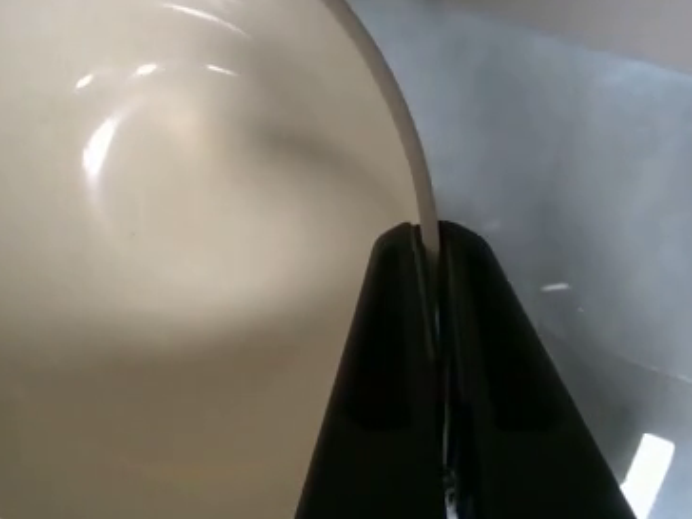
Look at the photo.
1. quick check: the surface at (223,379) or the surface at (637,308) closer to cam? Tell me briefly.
The surface at (223,379) is nearer.
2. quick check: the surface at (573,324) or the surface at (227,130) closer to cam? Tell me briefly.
The surface at (227,130) is nearer.
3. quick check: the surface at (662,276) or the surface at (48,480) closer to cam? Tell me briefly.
The surface at (48,480) is nearer.
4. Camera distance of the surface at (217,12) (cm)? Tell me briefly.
Somewhere near 16.6 cm.
